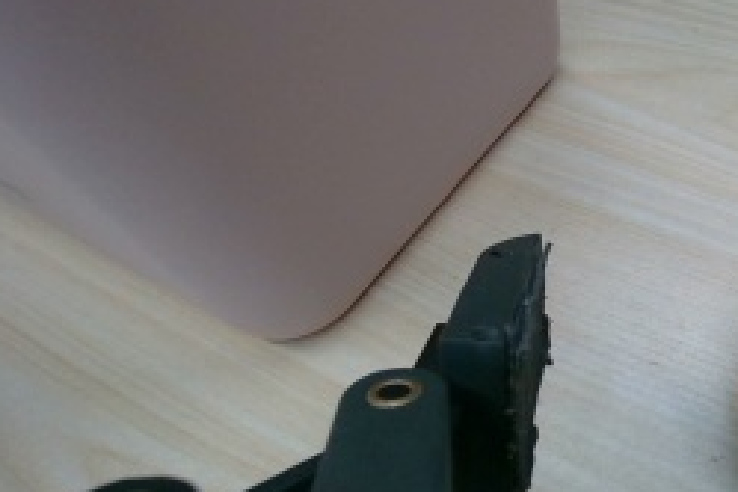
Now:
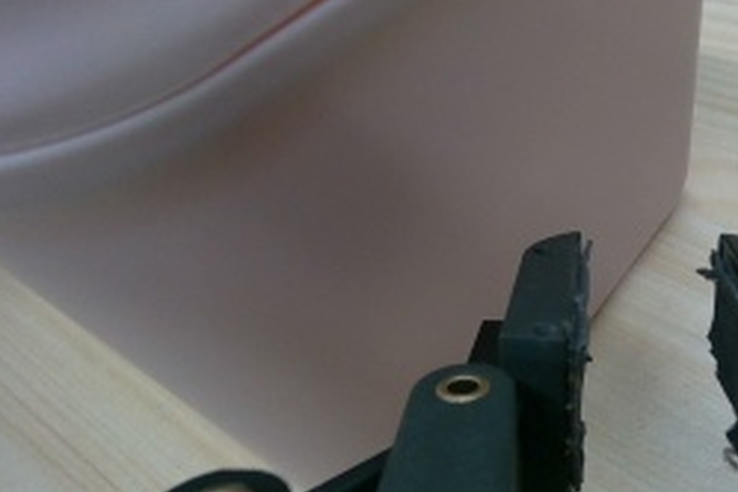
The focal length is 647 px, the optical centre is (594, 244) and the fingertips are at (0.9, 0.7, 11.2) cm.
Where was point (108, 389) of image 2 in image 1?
[14, 259]
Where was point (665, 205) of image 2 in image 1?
[539, 78]
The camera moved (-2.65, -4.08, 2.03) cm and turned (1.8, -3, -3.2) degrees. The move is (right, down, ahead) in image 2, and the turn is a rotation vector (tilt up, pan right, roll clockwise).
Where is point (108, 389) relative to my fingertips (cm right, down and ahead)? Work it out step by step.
Match in image 1: (14, 259)
Lens distortion: small
With the camera's turn undone = (14, 259) rotated by (-1.8, 3, 3.2) degrees = (72, 248)
Shift in y = 248 − 389 = -141 px
Pixels from centre = 248 − 244 = 4 px
Depth = (focal length × move down − pixels from centre × move ahead) / shift = (647 × (-4.08) − 4 × 2.03) / (-141) = (-2639.76 − 8.12) / (-141) = -2647.88 / (-141) = 18.8 cm
Right of the camera ≈ -14.3 cm
Down from the camera ≈ 4.3 cm
From the fingertips = (right, down, depth) − fingertips = (-14.3, 4.3, 18.8) − (0.9, 0.7, 11.2) = (-15.2, 3.6, 7.6) cm
Between the fingers? no
